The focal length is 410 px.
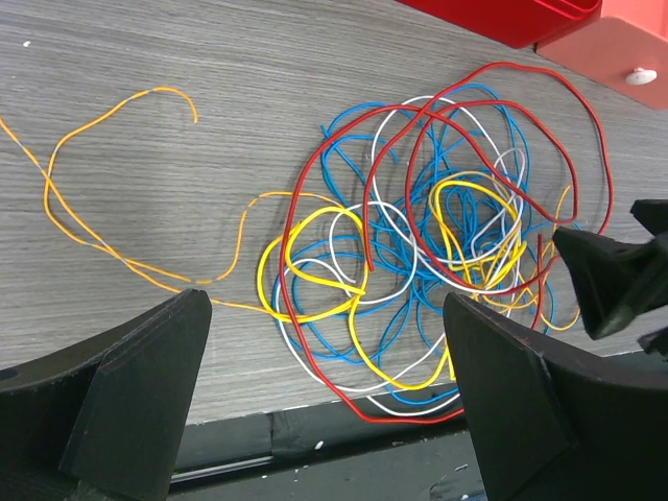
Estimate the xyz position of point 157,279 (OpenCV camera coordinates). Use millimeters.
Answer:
(-104, 16, 240)

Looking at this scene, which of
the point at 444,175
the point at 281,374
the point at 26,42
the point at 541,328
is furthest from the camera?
the point at 541,328

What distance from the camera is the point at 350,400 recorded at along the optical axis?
29.2 cm

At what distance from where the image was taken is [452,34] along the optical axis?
31.3cm

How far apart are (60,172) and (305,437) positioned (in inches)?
9.22

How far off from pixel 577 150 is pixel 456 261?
18.6 cm

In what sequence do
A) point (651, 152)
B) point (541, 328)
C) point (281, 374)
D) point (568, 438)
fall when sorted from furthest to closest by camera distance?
point (651, 152) > point (541, 328) > point (281, 374) > point (568, 438)

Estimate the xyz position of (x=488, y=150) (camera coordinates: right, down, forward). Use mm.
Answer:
(125, -83, 332)

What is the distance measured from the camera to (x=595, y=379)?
0.227ft

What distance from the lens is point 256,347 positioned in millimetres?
265

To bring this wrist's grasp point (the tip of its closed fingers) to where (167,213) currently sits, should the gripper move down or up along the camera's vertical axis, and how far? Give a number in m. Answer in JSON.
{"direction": "up", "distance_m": 0.041}

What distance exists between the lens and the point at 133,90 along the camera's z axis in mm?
230

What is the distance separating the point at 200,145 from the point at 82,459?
0.666ft

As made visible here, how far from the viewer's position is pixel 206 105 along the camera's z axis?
24.6 cm

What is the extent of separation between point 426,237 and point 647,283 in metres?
0.135

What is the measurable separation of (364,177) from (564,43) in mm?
203

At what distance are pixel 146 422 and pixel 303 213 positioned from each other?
0.188 m

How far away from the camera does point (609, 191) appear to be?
0.384 m

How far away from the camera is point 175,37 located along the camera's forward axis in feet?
0.778

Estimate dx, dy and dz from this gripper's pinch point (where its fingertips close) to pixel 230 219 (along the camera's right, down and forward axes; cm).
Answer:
(-6.2, -3.9, 10.5)

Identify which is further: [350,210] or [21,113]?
[350,210]

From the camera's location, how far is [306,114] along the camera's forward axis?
0.270m

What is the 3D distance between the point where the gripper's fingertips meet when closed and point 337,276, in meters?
0.123

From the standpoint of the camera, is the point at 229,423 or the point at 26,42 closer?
the point at 26,42

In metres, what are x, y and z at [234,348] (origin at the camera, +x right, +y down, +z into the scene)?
(-0.064, 0.060, 0.259)

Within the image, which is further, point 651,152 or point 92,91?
point 651,152

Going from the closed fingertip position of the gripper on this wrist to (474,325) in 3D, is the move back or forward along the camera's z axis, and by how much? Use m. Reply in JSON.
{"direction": "back", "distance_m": 0.031}
